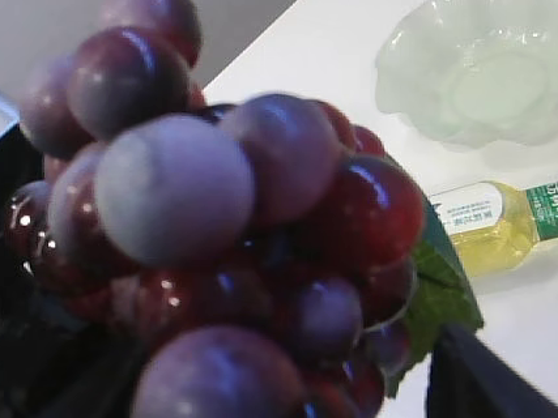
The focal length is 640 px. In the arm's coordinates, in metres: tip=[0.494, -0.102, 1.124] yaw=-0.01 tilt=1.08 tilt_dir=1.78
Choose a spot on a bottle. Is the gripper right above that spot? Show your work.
Bottle: at (495, 222)
Spot straight below the gripper: (292, 345)
Error right in the image ≈ 0.039 m
Error up in the image ≈ 0.217 m
Image right, in the arm's axes = (cos(yaw), sin(yaw)) = (cos(-0.01), sin(-0.01)) = (1.000, -0.010)
Image up, in the arm's axes = (-sin(yaw), cos(yaw)) = (0.010, 1.000)
Move = error right × image right + error up × image up = 0.039 × (1.000, -0.010) + 0.217 × (0.010, 1.000) = (0.041, 0.217) m
Goal = tip + move = (0.494, -0.102) + (0.041, 0.217) = (0.535, 0.115) m
Length of the move = √(0.041² + 0.217²) = 0.221 m
Lined up (within 0.02 m)? 0.221 ≥ 0.02, so no
